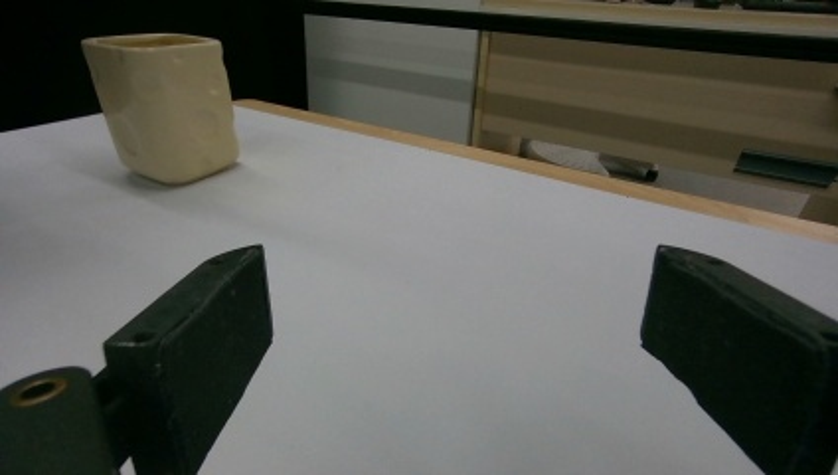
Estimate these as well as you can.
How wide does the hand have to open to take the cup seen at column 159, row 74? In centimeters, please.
10.1 cm
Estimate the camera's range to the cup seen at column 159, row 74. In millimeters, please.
320 mm
